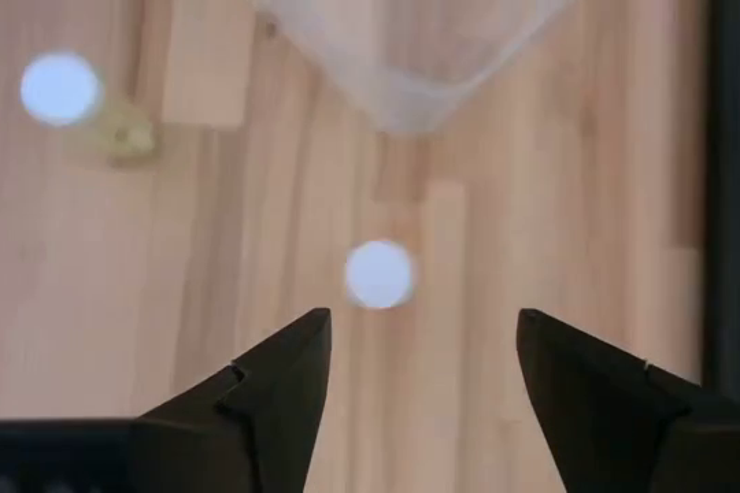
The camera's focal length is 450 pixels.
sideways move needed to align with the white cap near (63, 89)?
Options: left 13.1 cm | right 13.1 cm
left 13.1 cm
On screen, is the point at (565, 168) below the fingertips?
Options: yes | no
no
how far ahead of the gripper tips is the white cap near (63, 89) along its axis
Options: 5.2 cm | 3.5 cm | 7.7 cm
7.7 cm
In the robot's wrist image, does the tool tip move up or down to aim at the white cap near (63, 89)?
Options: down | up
up
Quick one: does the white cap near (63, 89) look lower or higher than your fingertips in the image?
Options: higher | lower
higher
